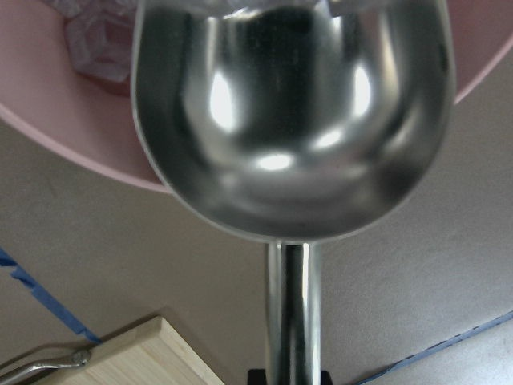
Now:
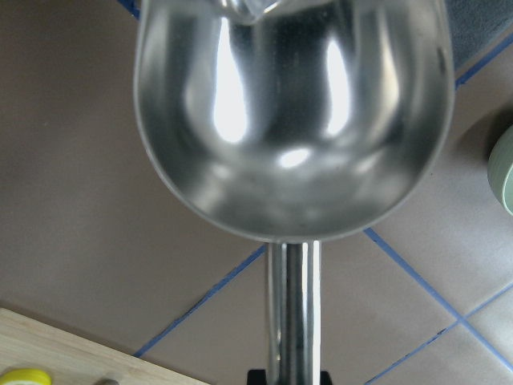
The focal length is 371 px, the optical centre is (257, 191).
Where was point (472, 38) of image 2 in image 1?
out of view
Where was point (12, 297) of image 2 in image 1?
[186, 307]
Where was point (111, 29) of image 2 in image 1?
out of view
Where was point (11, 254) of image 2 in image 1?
[231, 248]
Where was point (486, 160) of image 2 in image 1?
out of view
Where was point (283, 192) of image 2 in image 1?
moved
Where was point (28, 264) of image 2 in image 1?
[240, 267]
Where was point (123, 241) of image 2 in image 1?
[363, 271]
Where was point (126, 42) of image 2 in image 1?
out of view
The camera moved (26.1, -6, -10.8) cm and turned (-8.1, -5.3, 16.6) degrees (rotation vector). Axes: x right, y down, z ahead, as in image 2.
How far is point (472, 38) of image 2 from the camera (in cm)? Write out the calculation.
Same point in image 1: out of view, so can't triangulate
Estimated depth ≈ 33.8 cm
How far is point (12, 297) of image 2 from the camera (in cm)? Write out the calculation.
Same point in image 1: (186, 307)
Lens distortion: small
Without the rotation = (186, 307) rotated by (8.1, 5.3, -16.6) degrees = (249, 261)
Parallax in x = 249 - 12 = 237 px
Pixels from centre = 249 - 257 = -8 px
Depth = (focal length * move right - pixels from centre * move ahead) / parallax = (371 * 26.1 - (-8) * (-10.8)) / 237 = (9683.1 - 86.4) / 237 = 9596.7 / 237 = 40.5 cm
